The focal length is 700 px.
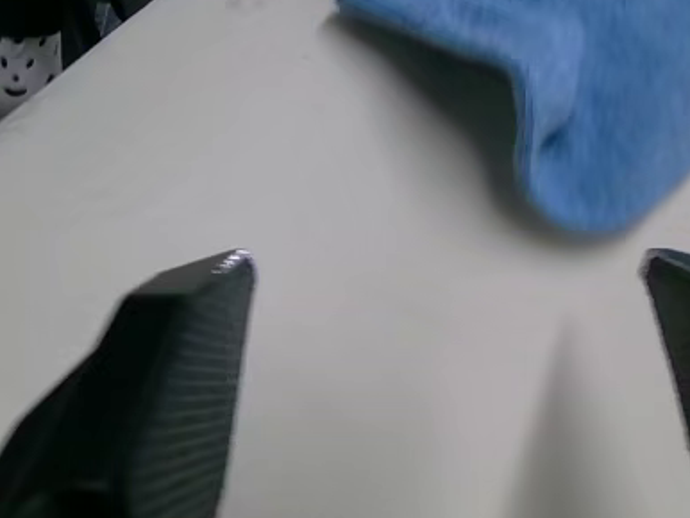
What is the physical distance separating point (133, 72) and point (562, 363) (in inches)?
3.84

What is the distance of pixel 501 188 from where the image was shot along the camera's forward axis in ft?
0.46

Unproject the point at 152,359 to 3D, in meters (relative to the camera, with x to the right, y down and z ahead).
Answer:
(-0.018, 0.009, 0.069)

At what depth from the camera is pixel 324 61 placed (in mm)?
145

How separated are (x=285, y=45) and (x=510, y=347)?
0.249 feet

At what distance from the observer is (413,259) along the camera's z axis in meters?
0.13

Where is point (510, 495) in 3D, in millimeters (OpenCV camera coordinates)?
(28, 39, 119)

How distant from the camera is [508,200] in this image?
140 mm

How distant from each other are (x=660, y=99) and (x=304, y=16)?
0.08 meters

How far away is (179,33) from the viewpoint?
13.9cm

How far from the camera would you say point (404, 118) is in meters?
0.14

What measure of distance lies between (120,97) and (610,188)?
0.10 m

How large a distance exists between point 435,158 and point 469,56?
0.02m

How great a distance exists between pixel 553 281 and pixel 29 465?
99 mm

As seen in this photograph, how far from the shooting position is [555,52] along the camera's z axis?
0.14 meters

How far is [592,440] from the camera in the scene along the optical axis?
12.6 centimetres

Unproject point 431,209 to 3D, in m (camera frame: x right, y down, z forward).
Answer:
(0.017, -0.010, 0.136)

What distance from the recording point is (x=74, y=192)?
12.1cm
